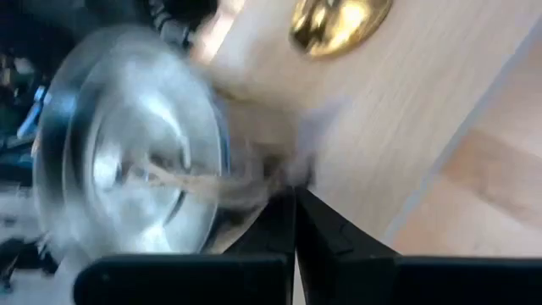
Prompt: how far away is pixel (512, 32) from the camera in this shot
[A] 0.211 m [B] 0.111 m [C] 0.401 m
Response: B

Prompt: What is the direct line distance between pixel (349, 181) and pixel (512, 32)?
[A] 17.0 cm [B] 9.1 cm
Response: B

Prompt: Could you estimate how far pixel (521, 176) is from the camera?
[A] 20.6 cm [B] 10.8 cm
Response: A

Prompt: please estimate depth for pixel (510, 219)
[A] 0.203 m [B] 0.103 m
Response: A

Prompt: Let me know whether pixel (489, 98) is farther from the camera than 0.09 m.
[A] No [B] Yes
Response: B

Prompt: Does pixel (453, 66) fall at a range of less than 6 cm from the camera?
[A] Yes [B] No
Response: B

